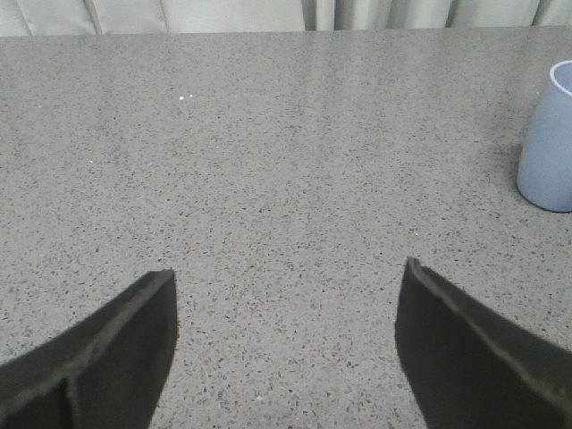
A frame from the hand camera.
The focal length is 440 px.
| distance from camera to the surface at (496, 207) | 37.6 cm. |
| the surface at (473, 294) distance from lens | 30.9 cm. |
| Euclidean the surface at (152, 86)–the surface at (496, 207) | 39.1 cm. |
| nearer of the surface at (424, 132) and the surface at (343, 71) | The surface at (424, 132). |
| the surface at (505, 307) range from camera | 30.2 cm. |
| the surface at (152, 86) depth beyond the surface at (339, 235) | 17.0 cm. |
